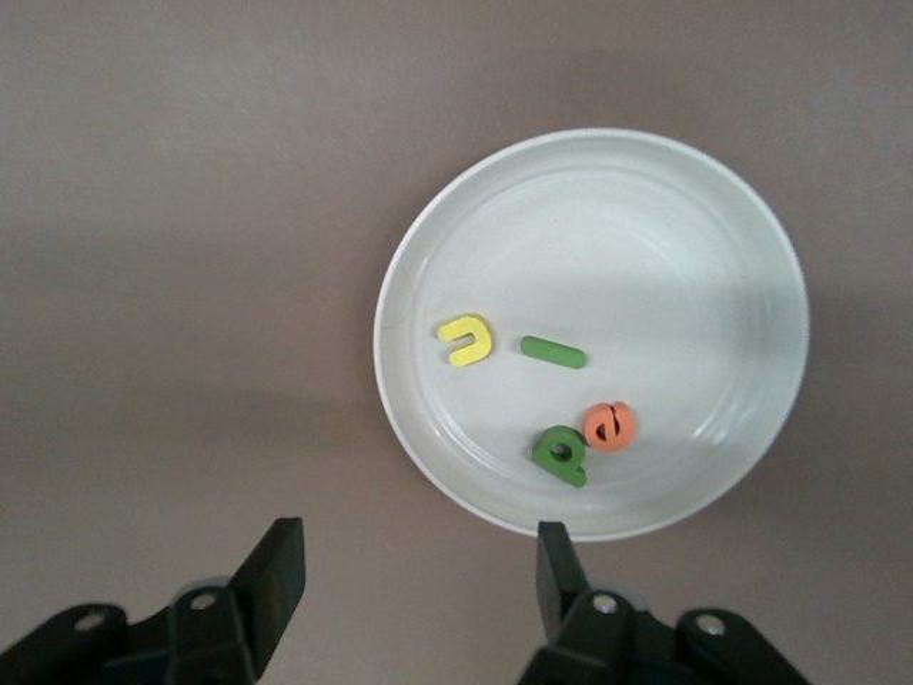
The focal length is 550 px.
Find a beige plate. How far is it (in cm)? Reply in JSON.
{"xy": [685, 257], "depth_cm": 25.7}
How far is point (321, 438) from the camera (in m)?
0.307
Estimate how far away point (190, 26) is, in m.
0.256
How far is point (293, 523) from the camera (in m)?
0.149
